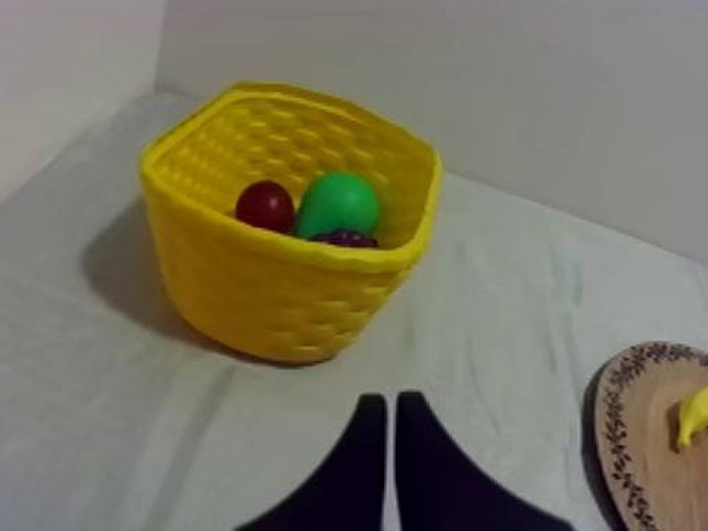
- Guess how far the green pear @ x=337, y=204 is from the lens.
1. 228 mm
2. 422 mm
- 2. 422 mm
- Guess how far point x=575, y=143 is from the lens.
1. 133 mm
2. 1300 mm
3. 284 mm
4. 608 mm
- 4. 608 mm
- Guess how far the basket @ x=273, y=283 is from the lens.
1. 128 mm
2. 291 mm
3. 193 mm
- 2. 291 mm
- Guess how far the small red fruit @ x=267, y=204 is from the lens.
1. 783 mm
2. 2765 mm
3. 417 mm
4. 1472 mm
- 3. 417 mm
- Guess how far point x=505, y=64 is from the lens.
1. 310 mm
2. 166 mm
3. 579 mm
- 3. 579 mm
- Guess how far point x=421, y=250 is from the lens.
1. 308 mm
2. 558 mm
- 1. 308 mm
